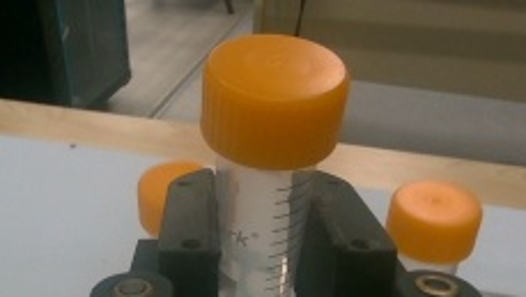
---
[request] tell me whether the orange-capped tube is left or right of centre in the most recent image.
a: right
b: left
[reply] b
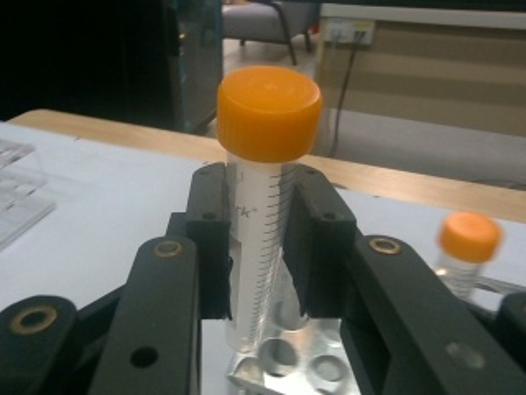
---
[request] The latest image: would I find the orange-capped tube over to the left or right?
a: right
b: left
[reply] a
